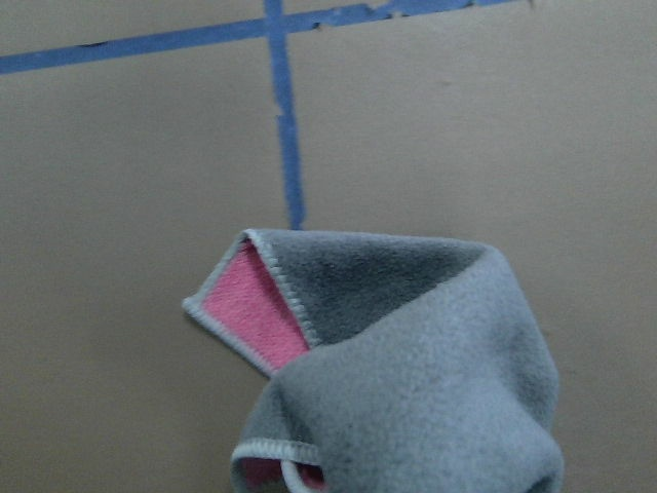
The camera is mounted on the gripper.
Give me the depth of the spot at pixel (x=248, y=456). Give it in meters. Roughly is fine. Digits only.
0.19
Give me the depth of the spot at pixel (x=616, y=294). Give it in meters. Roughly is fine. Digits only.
0.21
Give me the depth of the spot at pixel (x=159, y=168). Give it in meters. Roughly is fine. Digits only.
0.24
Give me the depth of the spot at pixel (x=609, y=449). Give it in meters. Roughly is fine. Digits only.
0.21
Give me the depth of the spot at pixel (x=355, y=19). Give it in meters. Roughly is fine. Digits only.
0.24
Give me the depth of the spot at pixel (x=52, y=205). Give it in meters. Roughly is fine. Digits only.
0.24
